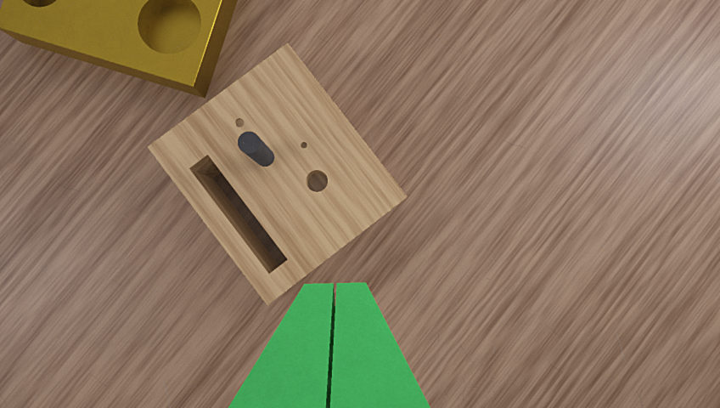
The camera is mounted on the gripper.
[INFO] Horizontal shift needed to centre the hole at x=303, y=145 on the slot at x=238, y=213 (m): 0.073 m
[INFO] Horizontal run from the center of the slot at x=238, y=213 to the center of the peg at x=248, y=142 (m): 0.048 m
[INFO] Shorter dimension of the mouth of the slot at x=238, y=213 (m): 0.018 m
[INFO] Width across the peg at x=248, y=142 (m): 0.015 m
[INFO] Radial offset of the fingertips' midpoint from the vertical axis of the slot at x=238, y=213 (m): 0.088 m
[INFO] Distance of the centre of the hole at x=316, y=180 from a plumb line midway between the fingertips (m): 0.061 m
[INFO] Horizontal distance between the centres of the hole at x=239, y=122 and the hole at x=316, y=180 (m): 0.075 m
